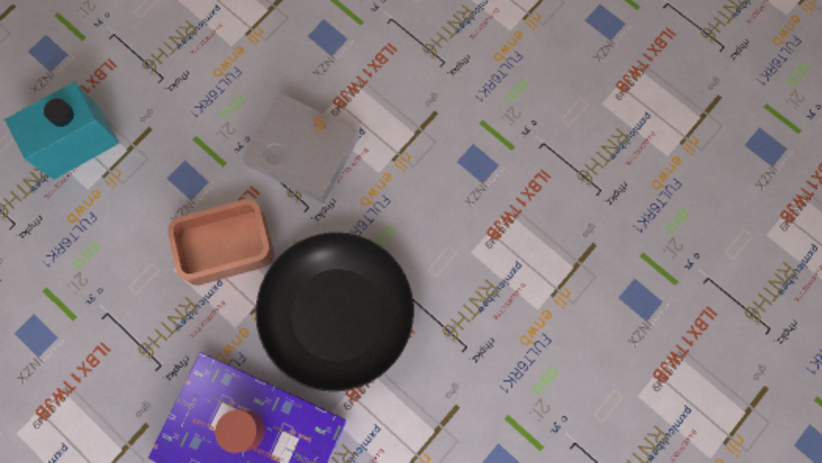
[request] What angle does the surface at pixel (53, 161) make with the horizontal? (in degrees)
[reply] 90°
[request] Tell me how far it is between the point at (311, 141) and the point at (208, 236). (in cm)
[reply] 13 cm
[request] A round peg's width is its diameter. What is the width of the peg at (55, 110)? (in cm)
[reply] 2 cm
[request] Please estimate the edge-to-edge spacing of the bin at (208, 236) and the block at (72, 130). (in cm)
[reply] 10 cm
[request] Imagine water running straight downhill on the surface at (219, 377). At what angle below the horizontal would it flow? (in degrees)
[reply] 0°
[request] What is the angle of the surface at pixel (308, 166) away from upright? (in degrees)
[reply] 90°
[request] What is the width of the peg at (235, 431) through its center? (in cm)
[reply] 3 cm
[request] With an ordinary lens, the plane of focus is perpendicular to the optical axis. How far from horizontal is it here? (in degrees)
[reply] 12°
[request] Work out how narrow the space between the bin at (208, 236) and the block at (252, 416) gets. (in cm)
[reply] 6 cm
